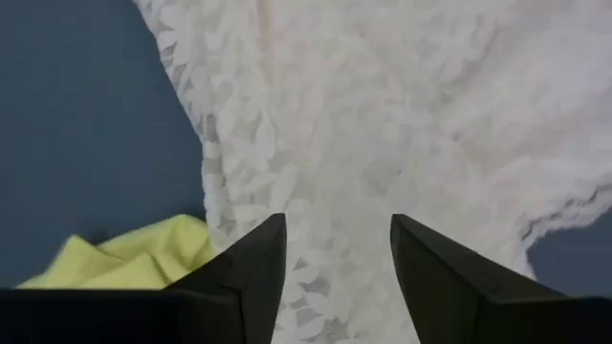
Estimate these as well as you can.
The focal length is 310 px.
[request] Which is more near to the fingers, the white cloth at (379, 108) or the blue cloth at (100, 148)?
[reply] white cloth
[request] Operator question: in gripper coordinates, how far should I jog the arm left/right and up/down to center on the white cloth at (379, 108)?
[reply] 3.4 cm right, then 2.5 cm up
